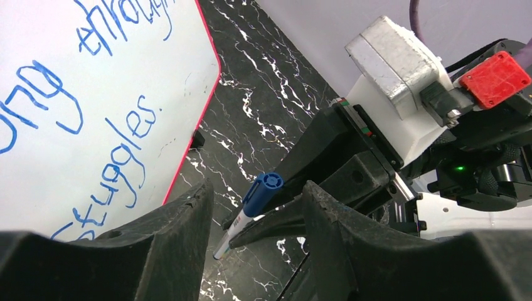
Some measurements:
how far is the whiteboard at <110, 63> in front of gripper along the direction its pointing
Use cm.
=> 15.1 cm in the pointing direction.
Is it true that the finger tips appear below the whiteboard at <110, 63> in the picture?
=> Yes.
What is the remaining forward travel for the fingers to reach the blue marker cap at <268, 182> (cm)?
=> Around 1.5 cm forward.
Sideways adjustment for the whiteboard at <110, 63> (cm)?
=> Something like 14.4 cm left.
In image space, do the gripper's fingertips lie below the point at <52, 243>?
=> No.
